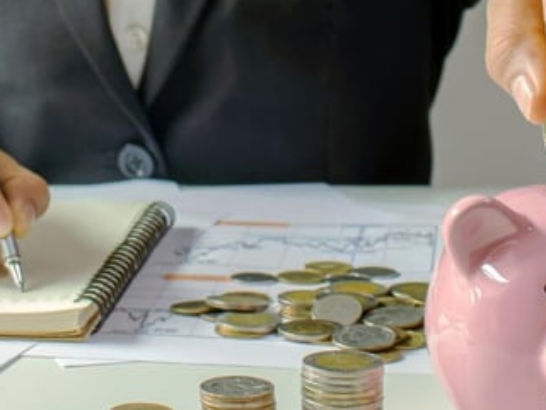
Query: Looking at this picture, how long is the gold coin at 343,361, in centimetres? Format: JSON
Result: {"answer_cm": 2.6}
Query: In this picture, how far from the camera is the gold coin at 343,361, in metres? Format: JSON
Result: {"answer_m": 0.646}
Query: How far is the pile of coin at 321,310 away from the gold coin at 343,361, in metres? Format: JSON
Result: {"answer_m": 0.085}
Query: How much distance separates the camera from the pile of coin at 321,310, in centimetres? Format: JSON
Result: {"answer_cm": 73.0}
